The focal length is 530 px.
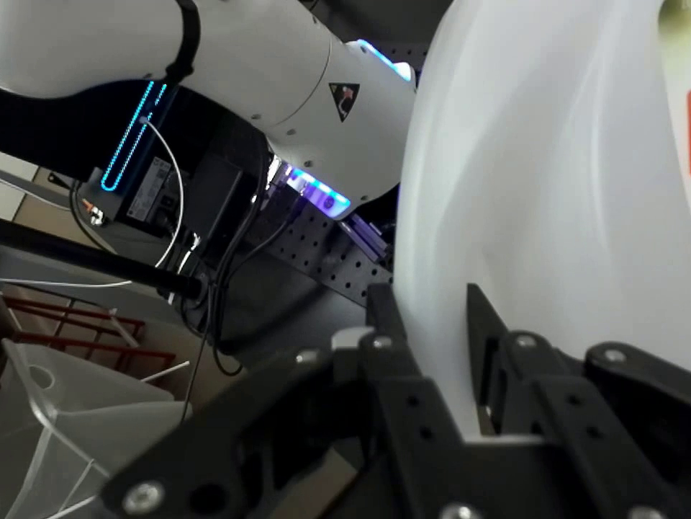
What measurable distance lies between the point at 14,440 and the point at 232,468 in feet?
5.445

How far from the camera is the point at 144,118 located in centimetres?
77.4

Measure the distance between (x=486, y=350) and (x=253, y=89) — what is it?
14.10 inches

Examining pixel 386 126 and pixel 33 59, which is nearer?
pixel 33 59

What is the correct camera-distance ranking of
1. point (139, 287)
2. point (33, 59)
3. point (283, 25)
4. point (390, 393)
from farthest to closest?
point (139, 287) > point (283, 25) > point (33, 59) > point (390, 393)

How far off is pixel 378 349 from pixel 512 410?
32mm

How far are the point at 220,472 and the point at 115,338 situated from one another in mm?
2186

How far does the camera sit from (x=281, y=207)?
602 mm

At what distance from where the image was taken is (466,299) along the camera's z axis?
158 millimetres

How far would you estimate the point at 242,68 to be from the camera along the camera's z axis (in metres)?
0.421

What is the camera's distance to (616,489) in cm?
7.5

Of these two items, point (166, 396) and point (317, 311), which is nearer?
point (317, 311)

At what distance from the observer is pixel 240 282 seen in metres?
0.714

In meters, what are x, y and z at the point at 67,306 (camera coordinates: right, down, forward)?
(-1.143, 0.194, 2.127)

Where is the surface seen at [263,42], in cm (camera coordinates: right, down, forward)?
(-6.5, -17.1, 41.5)

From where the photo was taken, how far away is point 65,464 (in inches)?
50.63

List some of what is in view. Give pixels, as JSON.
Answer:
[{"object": "jug", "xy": [523, 181]}]

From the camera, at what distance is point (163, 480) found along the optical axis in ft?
0.274
